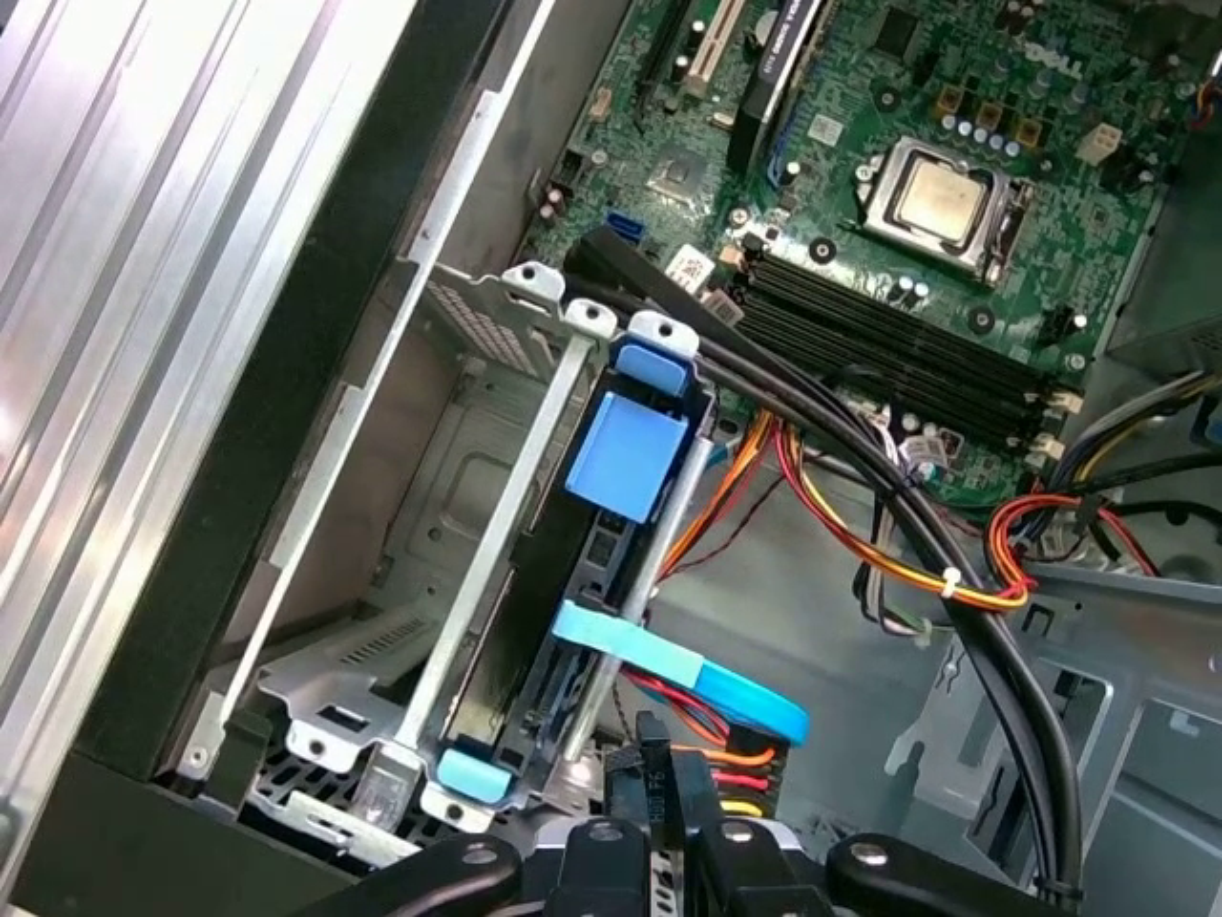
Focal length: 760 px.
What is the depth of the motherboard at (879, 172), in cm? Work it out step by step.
True size ≈ 24.8 cm
Edges: (617, 40), (1121, 295)
Apparent size = √((1121 − 617)² + (295 − 40)²) = 565 px
Distance from the camera = focal length × true size / apparent size = 760 × 24.8 / 565 = 33.4 cm
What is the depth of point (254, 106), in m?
0.351
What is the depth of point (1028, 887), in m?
0.229
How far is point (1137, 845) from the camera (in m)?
0.253
